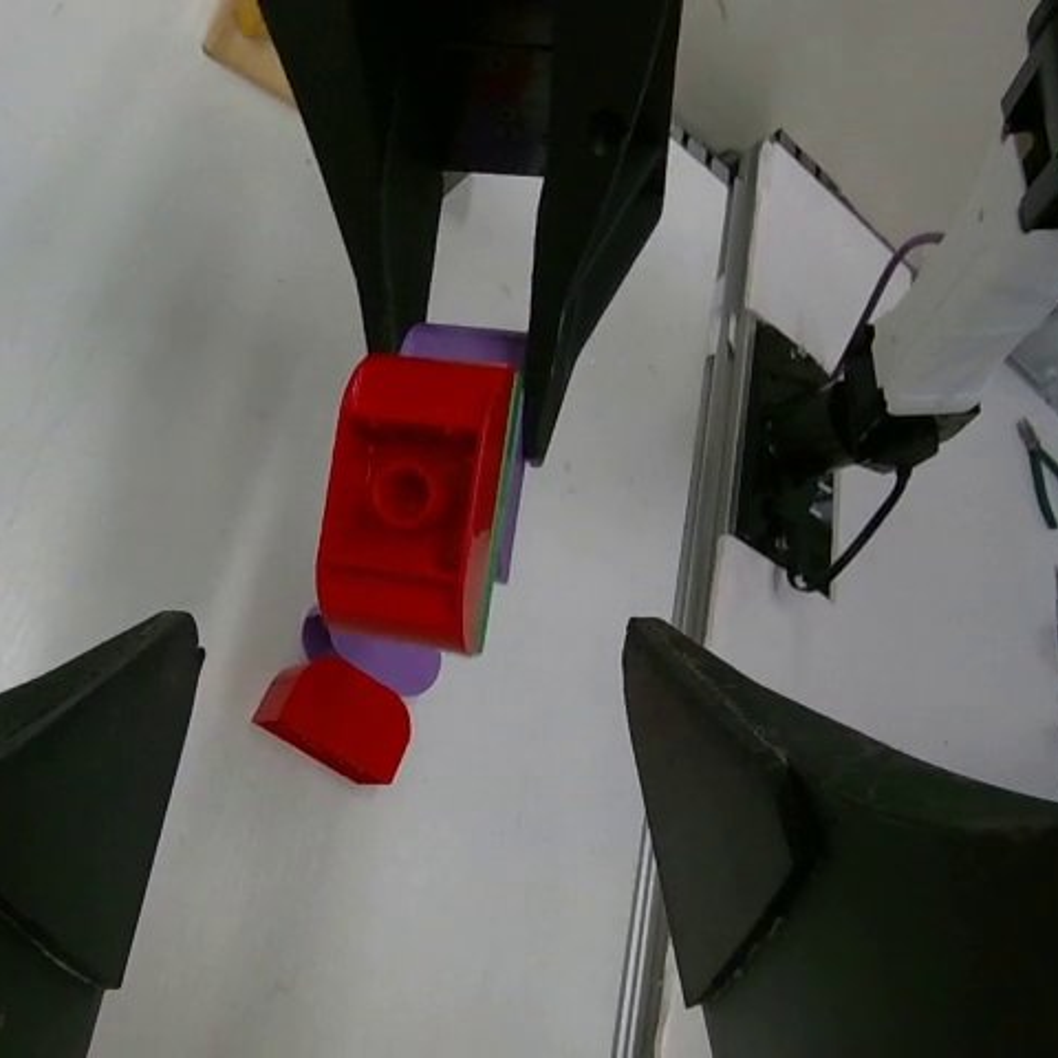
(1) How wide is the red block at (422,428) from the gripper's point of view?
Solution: About 1.4 inches across.
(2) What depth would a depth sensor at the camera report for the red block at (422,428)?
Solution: The depth is 7.0 inches.
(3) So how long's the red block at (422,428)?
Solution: Maybe 2.3 inches.
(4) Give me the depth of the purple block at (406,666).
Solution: Estimated at 16.3 inches.
